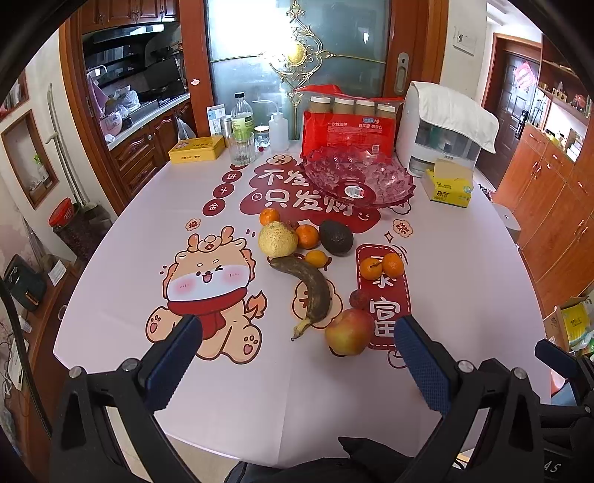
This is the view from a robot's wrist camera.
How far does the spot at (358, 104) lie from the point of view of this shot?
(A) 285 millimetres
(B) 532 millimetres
(B)
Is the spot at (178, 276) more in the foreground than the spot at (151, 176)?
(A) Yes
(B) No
(A)
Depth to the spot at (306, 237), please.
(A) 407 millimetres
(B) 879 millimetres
(A)
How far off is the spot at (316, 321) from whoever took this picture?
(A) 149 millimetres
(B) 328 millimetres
(B)
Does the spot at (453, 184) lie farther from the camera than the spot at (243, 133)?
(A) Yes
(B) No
(B)
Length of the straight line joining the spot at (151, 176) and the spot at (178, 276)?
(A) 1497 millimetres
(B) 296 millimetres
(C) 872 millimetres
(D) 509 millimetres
(A)
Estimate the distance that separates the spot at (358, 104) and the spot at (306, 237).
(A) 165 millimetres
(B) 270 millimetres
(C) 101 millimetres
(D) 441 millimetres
(D)
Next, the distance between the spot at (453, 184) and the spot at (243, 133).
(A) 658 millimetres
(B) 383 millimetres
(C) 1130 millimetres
(A)
